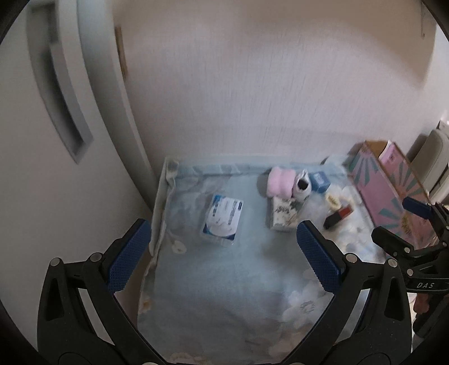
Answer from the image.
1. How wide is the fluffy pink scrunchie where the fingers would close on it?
The width of the fluffy pink scrunchie is 5.1 centimeters.
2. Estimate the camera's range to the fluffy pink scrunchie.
The range from the camera to the fluffy pink scrunchie is 32.3 centimeters.
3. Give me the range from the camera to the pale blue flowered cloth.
From the viewpoint of this photo, the pale blue flowered cloth is 21.0 centimeters away.
